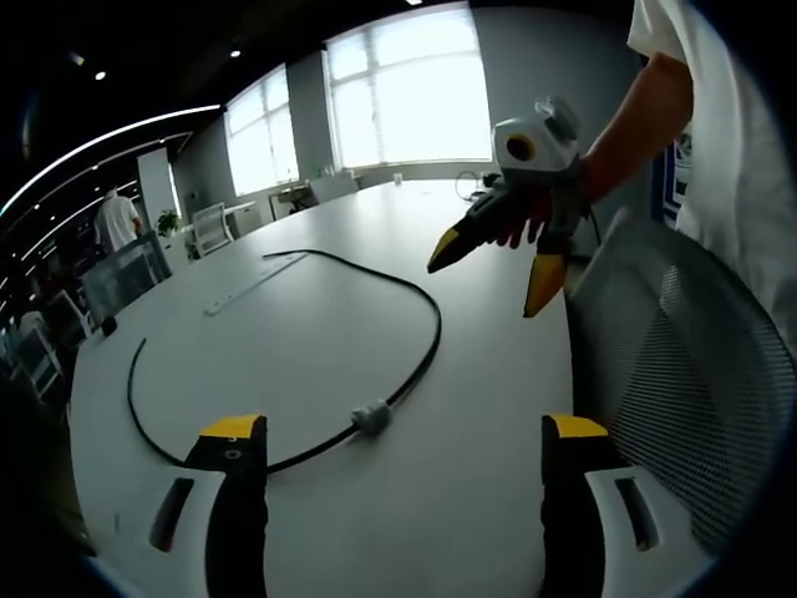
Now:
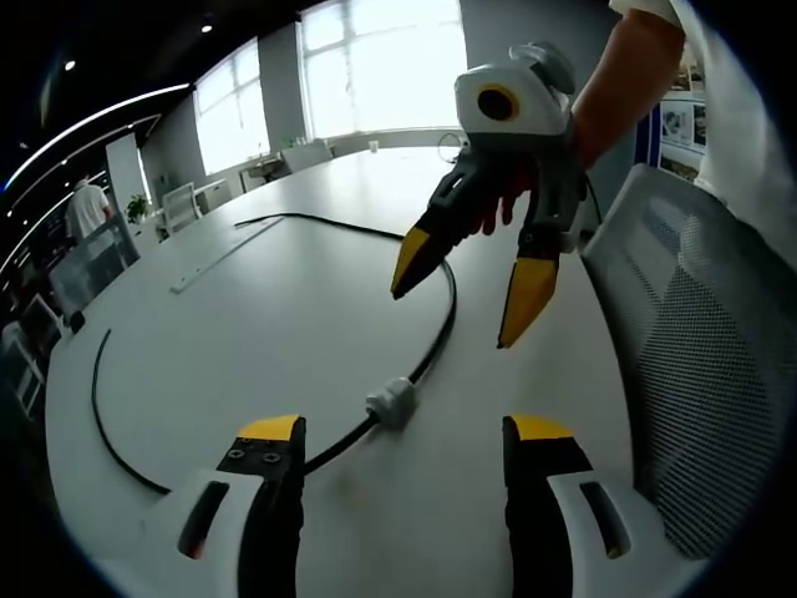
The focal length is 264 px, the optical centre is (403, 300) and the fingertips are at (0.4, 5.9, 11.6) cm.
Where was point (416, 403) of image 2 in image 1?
[390, 419]
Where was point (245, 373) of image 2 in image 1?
[269, 388]
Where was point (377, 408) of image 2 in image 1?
[358, 419]
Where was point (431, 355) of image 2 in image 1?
[410, 382]
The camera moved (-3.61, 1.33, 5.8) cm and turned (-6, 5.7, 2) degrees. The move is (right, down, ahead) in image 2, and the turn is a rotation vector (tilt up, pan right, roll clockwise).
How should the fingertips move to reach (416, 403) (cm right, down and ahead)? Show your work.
In image 1: (390, 419)
Lens distortion: small
Corrected for the turn = (390, 419) rotated by (6, -5.7, -2) degrees = (368, 389)
Shift in x = 368 - 416 = -48 px
Pixels from centre = 368 - 403 = -35 px
Depth = (focal length * move right - pixels from centre * move ahead) / shift = (264 * (-3.61) - (-35) * 5.8) / (-48) = (-953.04 - (-203)) / (-48) = -750.04 / (-48) = 15.6 cm
Right of the camera ~ 0.8 cm
Down from the camera ~ 6.4 cm
Offset = (right, down, depth) - fingertips = (0.8, 6.4, 15.6) - (0.4, 5.9, 11.6) = (0.4, 0.5, 4.0) cm
Between the fingers? no
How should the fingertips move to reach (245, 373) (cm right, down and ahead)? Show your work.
In image 1: (269, 388)
Lens distortion: too large to triangulate
Estimated depth ~ 19.0 cm
Right of the camera ~ -13.5 cm
Down from the camera ~ 6.2 cm
Offset = (right, down, depth) - fingertips = (-13.5, 6.2, 19.0) - (0.4, 5.9, 11.6) = (-13.9, 0.3, 7.4) cm
Between the fingers? no
